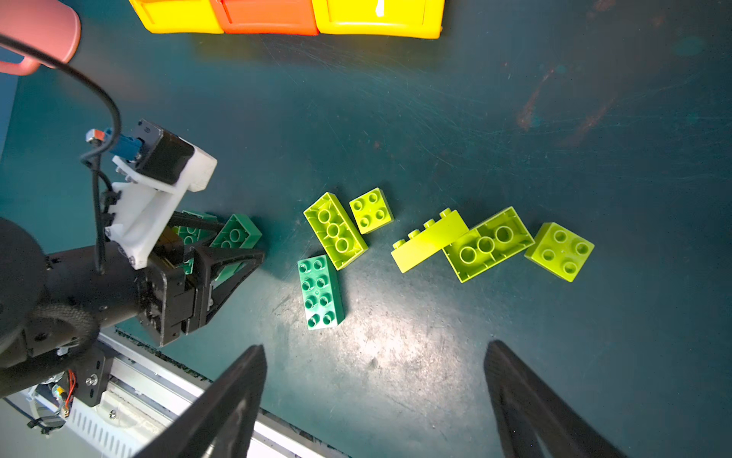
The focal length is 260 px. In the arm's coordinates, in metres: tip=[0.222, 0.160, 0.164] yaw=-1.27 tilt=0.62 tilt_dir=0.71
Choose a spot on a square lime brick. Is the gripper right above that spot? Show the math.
Square lime brick: at (560, 252)
Where the gripper would land: (413, 295)
Error right in the picture ~ 0.115 m
Error up in the picture ~ 0.040 m
Picture right, in the arm's axes = (cos(yaw), sin(yaw)) = (cos(-1.27), sin(-1.27)) = (0.296, -0.955)
Picture up, in the arm's axes = (-sin(yaw), cos(yaw)) = (0.955, 0.296)
Move = error right * picture right + error up * picture up = 0.115 * (0.296, -0.955) + 0.040 * (0.955, 0.296) = (0.072, -0.098) m
New position = tip + move = (0.222, 0.160) + (0.072, -0.098) = (0.294, 0.062) m
Length of the move = sqrt(0.072**2 + (-0.098)**2) = 0.122 m
Lined up (within 0.02 m)? 0.122 >= 0.02, so no
